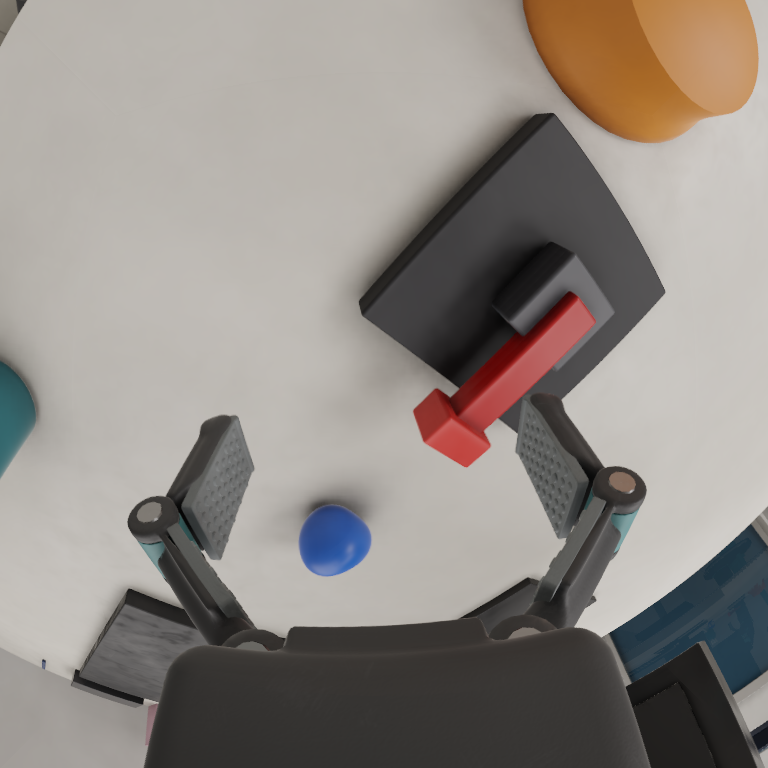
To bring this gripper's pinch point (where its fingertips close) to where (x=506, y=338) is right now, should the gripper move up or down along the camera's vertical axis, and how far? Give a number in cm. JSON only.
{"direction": "up", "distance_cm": 4.3}

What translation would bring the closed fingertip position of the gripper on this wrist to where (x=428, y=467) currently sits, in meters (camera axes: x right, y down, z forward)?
(0.034, 0.045, 0.155)

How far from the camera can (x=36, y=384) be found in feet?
0.660

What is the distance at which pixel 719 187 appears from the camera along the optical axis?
0.633 ft

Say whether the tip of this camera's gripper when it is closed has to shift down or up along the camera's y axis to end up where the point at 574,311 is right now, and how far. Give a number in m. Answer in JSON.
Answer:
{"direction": "up", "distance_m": 0.052}

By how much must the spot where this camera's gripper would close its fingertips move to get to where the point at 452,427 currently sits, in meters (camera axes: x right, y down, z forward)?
(0.034, 0.004, 0.057)

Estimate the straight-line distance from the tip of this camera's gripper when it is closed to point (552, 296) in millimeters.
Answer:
109

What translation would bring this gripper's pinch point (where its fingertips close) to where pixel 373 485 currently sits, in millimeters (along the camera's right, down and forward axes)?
(-7, 59, 157)

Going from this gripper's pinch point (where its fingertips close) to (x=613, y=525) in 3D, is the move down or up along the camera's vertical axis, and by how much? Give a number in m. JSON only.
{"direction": "down", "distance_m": 0.018}

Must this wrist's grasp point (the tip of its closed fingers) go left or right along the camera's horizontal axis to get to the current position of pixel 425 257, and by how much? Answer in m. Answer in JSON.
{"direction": "right", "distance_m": 0.021}

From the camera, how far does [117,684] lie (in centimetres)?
53.1

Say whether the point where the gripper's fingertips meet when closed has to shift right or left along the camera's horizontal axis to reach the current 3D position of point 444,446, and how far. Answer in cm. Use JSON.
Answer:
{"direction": "right", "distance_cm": 3.1}

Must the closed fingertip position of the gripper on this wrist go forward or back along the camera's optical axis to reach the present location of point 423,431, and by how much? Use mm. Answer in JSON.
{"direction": "forward", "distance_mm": 64}

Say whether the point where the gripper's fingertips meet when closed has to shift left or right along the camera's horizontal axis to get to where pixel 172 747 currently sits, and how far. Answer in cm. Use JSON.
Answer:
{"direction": "left", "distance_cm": 2.7}

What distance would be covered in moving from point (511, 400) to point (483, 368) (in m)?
0.022

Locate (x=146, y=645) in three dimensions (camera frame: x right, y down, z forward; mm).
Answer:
(-326, 359, 394)

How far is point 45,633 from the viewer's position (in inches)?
16.97

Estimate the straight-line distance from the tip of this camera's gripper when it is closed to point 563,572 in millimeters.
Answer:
79

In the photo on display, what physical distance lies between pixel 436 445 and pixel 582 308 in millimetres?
100

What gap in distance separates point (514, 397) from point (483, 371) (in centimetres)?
2.1
